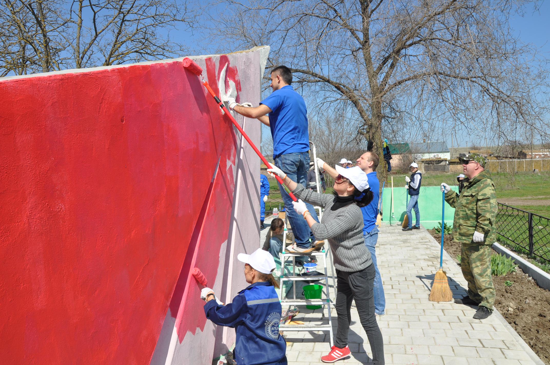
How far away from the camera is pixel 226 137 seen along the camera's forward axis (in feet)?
12.4

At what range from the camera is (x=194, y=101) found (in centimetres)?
304

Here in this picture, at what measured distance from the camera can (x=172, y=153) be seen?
2.72m

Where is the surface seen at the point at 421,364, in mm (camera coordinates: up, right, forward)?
(-1779, 1428, 3902)

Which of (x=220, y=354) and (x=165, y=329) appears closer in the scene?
(x=165, y=329)

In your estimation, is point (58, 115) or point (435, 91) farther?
point (435, 91)

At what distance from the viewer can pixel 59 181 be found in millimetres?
1685

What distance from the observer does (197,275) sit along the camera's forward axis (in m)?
2.99

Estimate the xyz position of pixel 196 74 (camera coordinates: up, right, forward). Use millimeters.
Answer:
(830, -602, 3078)

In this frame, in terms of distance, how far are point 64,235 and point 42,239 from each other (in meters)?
0.12

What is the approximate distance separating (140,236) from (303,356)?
2.58 meters

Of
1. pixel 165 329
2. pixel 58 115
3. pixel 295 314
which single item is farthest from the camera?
pixel 295 314

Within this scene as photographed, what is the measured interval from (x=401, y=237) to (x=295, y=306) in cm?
583

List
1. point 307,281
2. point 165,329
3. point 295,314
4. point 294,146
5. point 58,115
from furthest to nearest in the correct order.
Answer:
point 307,281 > point 295,314 > point 294,146 > point 165,329 > point 58,115

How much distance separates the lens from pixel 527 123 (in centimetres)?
745

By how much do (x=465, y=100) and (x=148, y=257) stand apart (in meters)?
6.52

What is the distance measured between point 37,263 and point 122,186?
0.67 meters

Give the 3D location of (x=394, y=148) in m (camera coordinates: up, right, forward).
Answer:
(0.94, 3.27, 10.92)

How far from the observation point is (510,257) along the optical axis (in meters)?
7.18

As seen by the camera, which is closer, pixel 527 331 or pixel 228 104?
pixel 228 104

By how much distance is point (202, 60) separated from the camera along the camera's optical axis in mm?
3201

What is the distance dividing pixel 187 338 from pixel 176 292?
0.39 metres

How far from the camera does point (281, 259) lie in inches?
223
